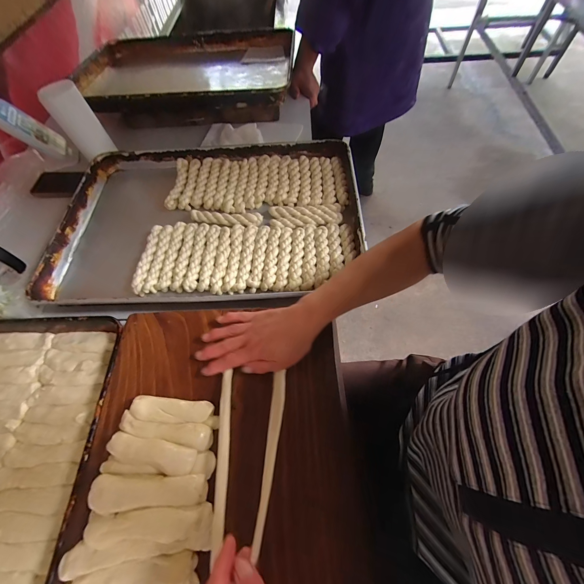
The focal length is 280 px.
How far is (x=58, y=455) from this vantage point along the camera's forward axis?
15.06 inches

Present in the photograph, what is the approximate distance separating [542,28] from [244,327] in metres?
2.716

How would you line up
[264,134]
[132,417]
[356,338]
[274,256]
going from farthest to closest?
1. [356,338]
2. [264,134]
3. [274,256]
4. [132,417]

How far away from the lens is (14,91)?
747mm

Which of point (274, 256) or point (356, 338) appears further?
point (356, 338)

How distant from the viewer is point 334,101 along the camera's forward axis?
40.07 inches

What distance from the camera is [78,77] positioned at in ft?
2.550

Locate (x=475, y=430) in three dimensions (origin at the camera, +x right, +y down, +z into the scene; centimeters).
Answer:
(14.5, 10.9, 21.7)

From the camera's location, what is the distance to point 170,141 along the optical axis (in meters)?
0.816

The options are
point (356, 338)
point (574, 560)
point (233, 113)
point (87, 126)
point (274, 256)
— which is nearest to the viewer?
point (574, 560)

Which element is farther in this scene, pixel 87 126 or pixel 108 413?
pixel 87 126

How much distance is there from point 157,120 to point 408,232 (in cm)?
74.7

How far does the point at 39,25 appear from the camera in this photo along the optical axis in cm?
82.6

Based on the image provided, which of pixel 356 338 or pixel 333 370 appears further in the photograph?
pixel 356 338

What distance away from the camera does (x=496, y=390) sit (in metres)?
0.210

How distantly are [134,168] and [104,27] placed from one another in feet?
2.973

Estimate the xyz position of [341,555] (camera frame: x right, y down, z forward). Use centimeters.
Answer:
(5.6, 29.7, 31.1)

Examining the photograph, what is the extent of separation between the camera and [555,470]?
16.7cm

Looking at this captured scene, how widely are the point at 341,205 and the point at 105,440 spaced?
21.91 inches

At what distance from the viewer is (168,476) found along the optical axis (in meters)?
0.316

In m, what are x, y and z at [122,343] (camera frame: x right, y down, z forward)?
(-0.262, 0.079, 0.427)

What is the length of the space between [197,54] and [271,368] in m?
1.019

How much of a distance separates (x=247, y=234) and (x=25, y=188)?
0.569 metres
